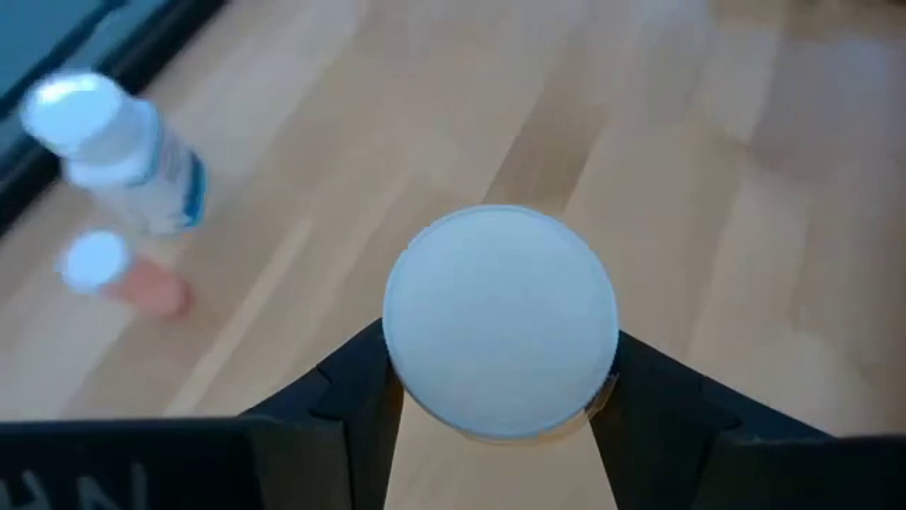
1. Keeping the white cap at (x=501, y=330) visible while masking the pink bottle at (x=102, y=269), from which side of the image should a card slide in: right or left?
left
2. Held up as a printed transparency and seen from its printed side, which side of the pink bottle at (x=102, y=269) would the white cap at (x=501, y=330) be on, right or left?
right
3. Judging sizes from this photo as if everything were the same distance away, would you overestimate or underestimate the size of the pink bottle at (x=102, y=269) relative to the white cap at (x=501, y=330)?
underestimate
